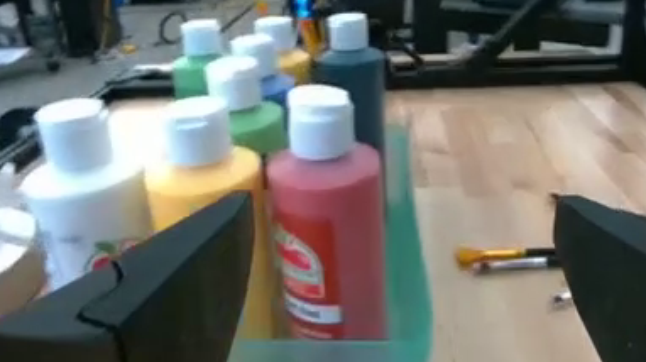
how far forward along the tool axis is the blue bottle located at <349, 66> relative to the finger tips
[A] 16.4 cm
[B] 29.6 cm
B

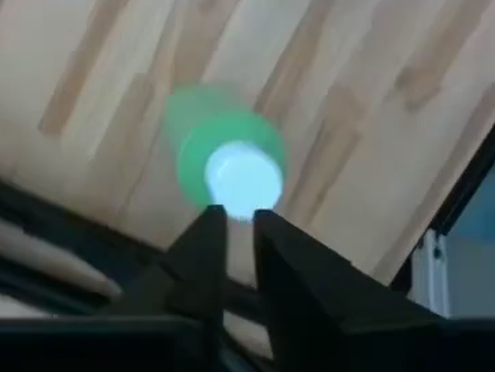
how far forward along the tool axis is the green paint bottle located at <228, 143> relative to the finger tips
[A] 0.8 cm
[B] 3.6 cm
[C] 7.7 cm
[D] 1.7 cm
C

